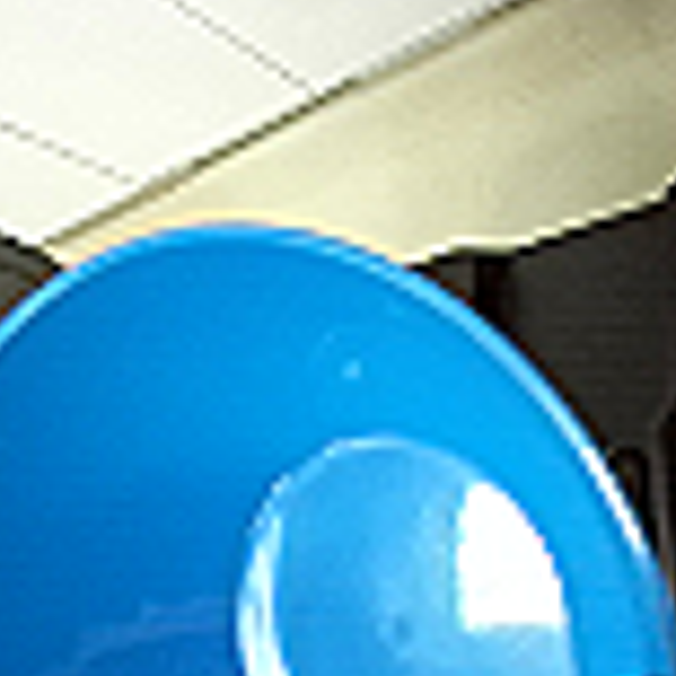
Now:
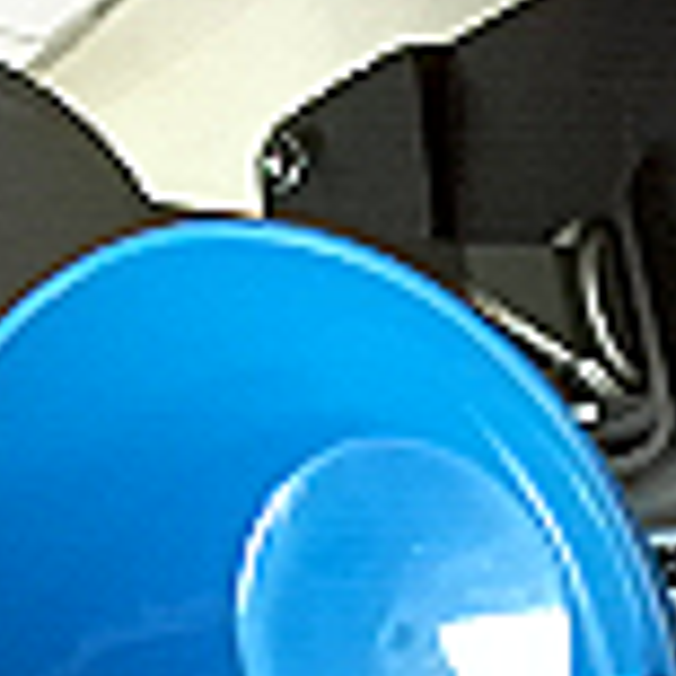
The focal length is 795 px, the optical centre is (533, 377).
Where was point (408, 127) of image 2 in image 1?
hidden
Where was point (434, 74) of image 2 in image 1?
[489, 283]
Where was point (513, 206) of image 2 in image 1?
hidden
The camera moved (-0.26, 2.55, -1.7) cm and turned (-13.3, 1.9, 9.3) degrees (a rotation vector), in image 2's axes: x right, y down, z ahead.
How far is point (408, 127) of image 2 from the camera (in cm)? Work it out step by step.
Same point in image 1: hidden, so can't triangulate
Estimated depth ≈ 69.8 cm
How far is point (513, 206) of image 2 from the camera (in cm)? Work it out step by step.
Same point in image 1: hidden, so can't triangulate
Estimated depth ≈ 66.9 cm
